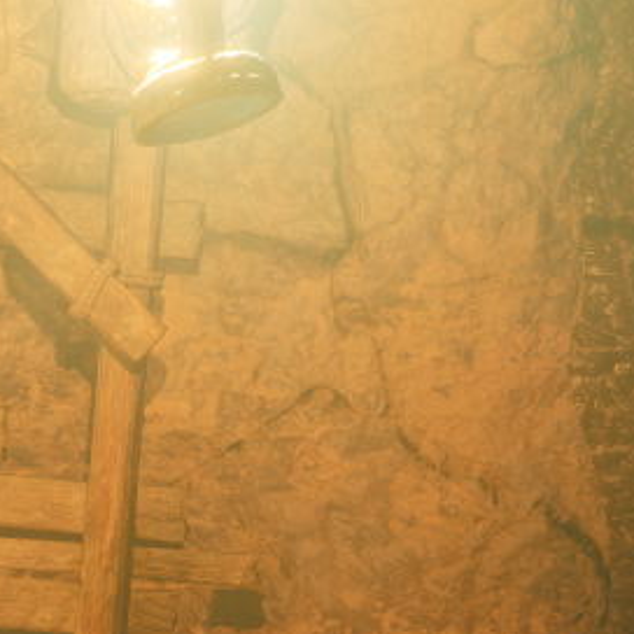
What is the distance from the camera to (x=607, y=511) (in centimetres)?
377

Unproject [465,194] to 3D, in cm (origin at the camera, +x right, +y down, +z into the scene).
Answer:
(64, -54, 363)

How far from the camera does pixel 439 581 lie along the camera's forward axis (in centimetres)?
377

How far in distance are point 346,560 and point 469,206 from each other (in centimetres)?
184

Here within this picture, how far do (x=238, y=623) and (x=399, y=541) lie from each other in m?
0.97

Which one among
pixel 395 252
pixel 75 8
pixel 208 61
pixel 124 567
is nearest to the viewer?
pixel 208 61

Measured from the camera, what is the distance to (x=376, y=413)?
3.77 m

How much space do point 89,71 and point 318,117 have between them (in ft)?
4.16

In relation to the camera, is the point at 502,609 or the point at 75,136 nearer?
the point at 75,136

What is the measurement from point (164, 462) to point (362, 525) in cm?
107

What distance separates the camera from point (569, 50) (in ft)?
11.6

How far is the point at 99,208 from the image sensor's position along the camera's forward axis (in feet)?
10.6

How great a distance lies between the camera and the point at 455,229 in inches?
144

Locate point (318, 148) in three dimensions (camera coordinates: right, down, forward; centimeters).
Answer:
(-2, -77, 363)

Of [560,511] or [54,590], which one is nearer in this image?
[54,590]

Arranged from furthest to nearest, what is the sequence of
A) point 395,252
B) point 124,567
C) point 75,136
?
point 395,252 → point 75,136 → point 124,567

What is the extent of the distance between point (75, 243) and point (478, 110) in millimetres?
1851

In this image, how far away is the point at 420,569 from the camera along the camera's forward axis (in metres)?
3.77

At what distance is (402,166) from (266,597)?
2284mm

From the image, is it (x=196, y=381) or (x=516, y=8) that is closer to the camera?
(x=516, y=8)

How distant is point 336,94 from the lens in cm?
361

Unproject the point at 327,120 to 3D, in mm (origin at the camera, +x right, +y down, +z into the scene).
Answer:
(19, -898, 3630)

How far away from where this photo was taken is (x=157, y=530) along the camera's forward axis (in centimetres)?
328
